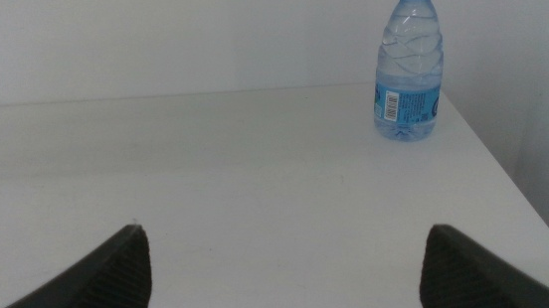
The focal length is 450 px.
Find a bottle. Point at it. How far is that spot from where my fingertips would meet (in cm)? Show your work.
Where the fingertips would meet: pixel (287, 257), depth: about 11.9 cm
Bottle: pixel (412, 53), depth: about 43.5 cm
Forward = object depth - fingertip depth = 43.5 - 11.9 = 31.6 cm
Right of the fingertips: about 13.7 cm
Down from the fingertips: about -11.3 cm
Total distance = sqrt(forward^2 + right^2 + down^2) = sqrt(31.6^2 + 13.7^2 + (-11.3)^2) = 36.2 cm
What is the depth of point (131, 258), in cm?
10.3
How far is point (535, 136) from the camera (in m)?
0.621
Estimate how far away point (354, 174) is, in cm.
44.4
